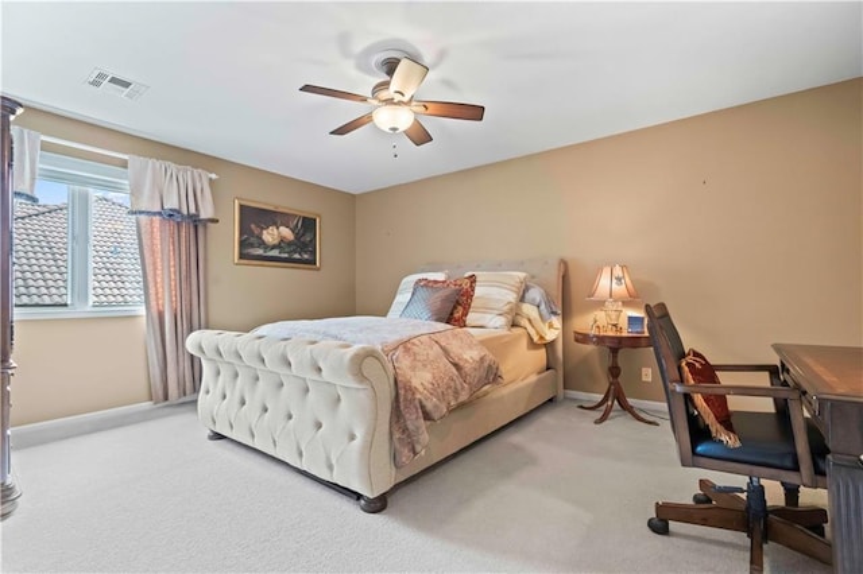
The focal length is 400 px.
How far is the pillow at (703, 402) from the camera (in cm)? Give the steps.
Opposite edges: (689, 348), (729, 447)
Actual span ≈ 40.8 cm
Span in the image = √((729 - 689)² + (447 - 348)²) = 107 px
Distance = focal length · actual span / span in the image = 400 · 40.8 / 107 = 152.5 cm
